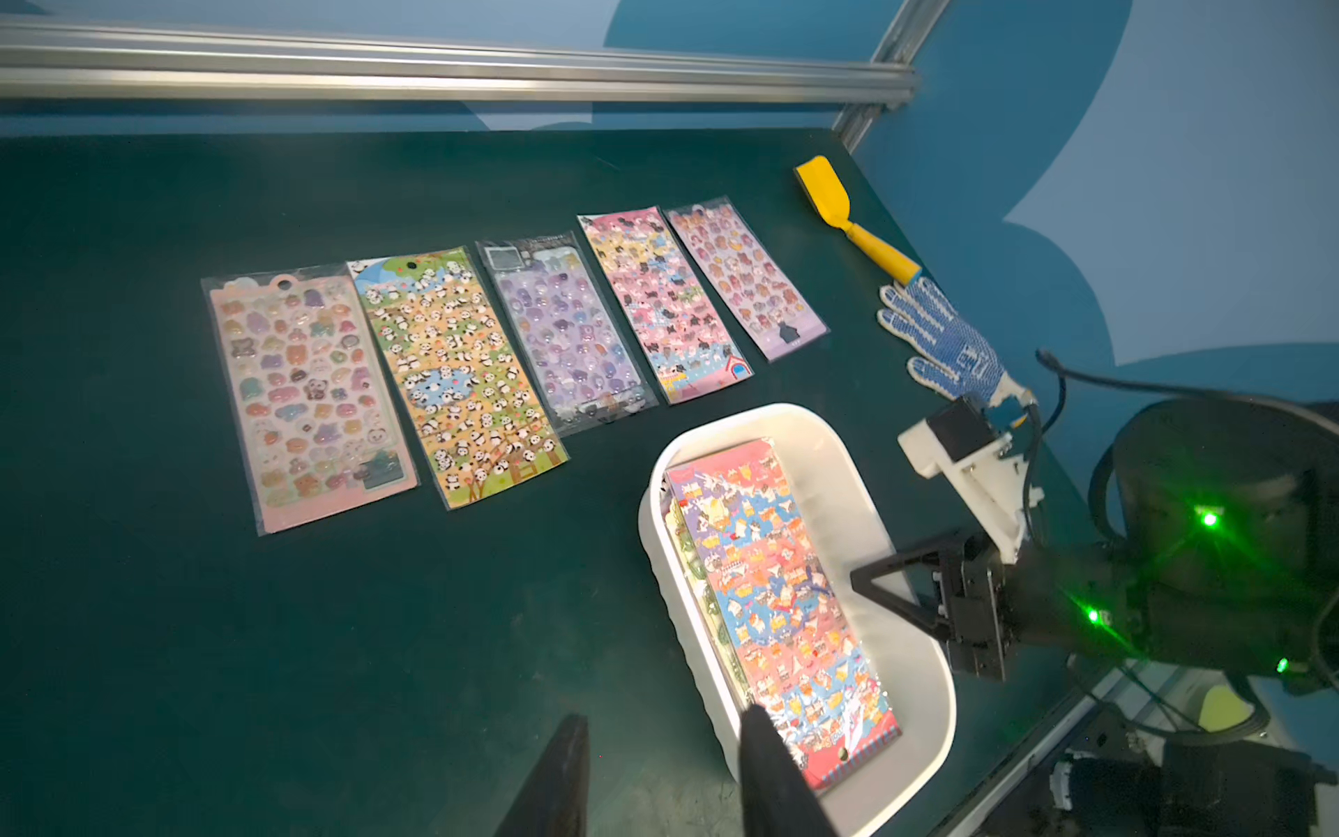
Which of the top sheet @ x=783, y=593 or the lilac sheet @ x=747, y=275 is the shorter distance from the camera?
the top sheet
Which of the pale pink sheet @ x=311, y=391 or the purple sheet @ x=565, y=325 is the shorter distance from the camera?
the pale pink sheet
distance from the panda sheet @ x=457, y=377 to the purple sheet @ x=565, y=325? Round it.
0.10 meters
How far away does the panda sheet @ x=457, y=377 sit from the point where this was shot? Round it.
0.38 meters
